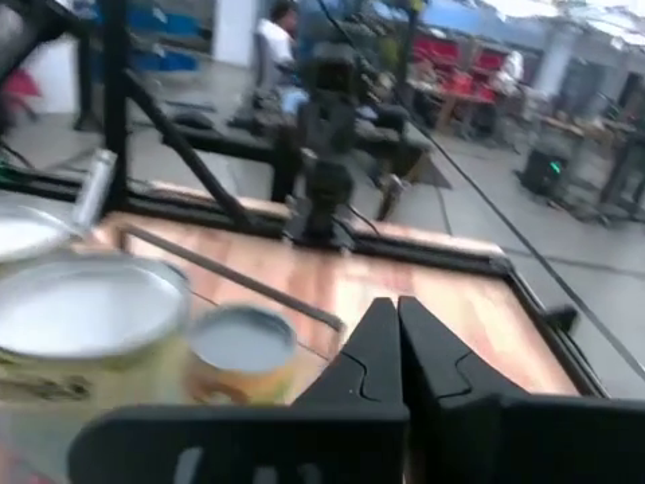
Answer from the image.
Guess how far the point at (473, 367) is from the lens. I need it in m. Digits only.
0.07
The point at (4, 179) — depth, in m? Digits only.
0.81
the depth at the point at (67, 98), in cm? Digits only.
456
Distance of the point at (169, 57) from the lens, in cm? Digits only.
554
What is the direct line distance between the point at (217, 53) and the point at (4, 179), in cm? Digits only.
529
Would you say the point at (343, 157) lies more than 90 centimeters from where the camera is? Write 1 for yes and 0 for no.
0
